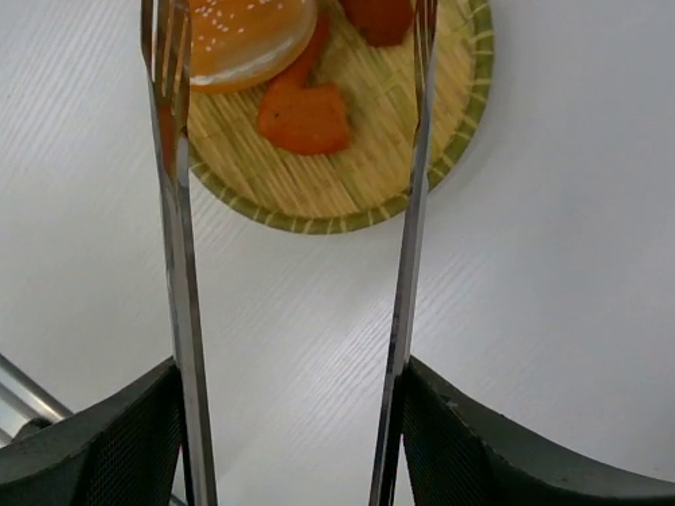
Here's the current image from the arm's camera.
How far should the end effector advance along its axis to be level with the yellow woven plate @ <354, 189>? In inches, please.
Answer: 6.0
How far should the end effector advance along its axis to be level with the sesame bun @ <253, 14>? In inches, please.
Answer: 6.8
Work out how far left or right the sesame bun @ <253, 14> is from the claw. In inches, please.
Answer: left 0.7
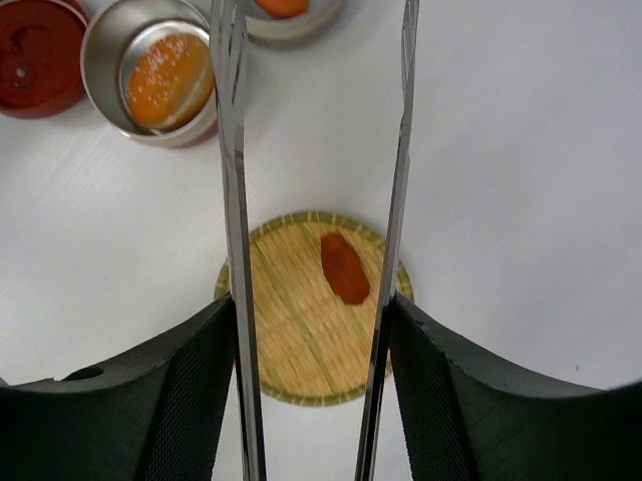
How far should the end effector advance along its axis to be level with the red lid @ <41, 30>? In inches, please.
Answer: 10.9
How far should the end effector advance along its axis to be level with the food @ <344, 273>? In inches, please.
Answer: 4.7
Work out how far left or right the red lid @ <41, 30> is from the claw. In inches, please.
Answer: left 9.3
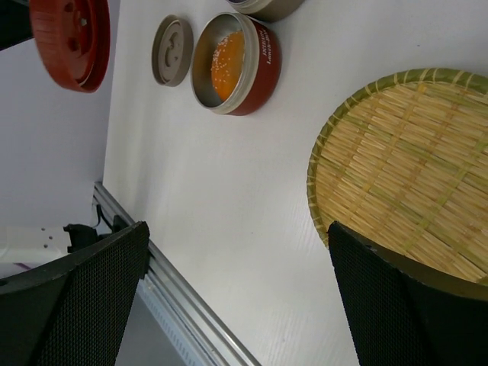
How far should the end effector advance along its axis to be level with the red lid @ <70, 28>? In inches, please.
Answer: 6.4
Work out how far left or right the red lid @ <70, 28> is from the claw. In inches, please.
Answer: left 5.1
